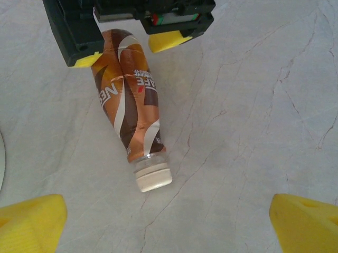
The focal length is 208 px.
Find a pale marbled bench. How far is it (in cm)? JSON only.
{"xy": [253, 105], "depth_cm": 23.1}
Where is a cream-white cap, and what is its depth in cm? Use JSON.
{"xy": [153, 178], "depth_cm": 18.6}
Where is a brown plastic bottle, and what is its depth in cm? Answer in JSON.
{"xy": [129, 105], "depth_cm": 18.9}
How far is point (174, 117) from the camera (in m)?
0.236
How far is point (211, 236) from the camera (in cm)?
18.8
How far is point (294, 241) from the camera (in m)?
0.077
